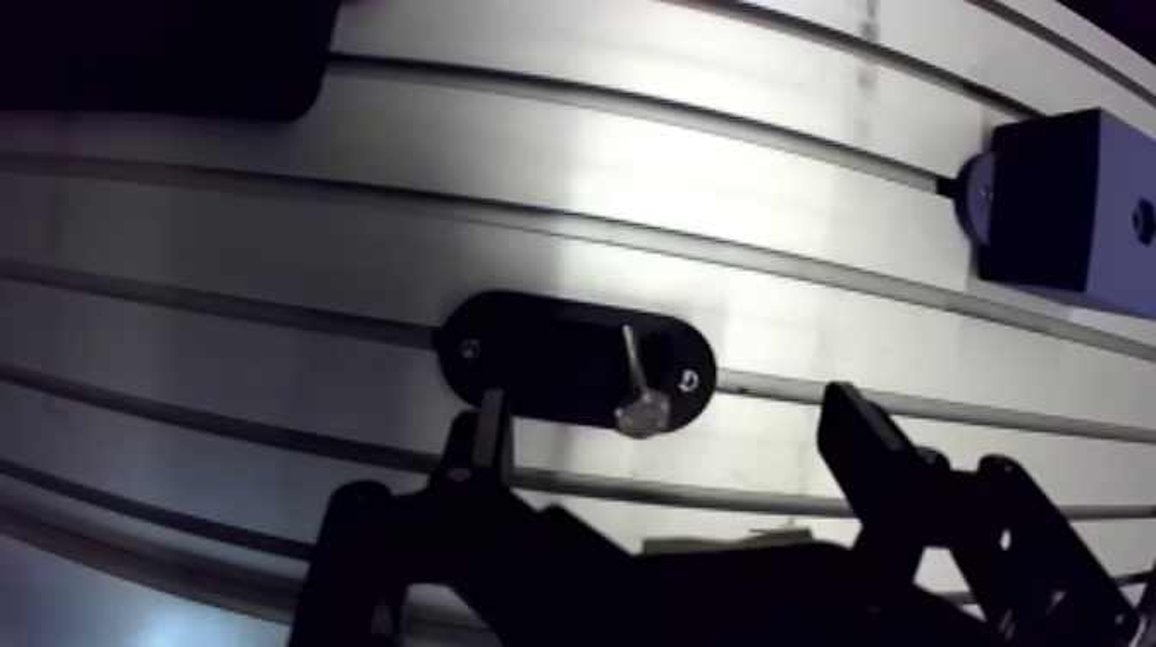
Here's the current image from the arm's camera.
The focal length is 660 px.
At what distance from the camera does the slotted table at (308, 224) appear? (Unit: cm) about 23.8 cm
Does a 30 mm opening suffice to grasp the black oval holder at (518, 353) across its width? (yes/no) no
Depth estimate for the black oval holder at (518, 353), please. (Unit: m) about 0.236 m
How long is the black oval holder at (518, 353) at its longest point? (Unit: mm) about 108 mm
